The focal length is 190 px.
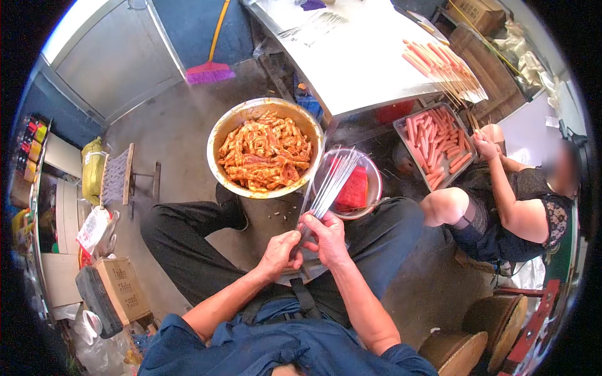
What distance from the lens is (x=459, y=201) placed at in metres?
0.409

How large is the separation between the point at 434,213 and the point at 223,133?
2.186ft

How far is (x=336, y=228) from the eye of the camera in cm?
38.0

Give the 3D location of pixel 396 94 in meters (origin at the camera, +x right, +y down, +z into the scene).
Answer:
(0.248, -0.254, 0.402)

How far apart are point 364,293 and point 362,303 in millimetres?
23

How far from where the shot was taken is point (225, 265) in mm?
422

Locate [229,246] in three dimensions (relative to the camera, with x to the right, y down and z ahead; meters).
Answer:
(-0.296, 0.228, 0.755)

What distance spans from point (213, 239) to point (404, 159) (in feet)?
3.019

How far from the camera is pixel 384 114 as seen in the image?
873 mm

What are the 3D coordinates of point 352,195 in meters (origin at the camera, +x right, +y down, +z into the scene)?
(0.171, 0.009, 0.612)

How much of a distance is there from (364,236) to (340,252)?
4.05 inches

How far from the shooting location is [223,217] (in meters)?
0.599

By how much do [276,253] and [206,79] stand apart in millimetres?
1063

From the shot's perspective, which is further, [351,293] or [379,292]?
[379,292]

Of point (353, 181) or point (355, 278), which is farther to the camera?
point (353, 181)

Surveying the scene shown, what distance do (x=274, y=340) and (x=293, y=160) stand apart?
42.5cm

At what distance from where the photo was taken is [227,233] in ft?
2.500

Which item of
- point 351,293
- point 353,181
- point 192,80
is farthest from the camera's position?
point 192,80

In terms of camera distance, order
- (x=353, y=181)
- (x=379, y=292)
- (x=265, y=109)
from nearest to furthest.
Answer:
1. (x=379, y=292)
2. (x=265, y=109)
3. (x=353, y=181)

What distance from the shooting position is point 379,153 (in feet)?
2.829

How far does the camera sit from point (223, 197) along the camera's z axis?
0.777m

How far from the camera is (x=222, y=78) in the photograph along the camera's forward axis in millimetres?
895
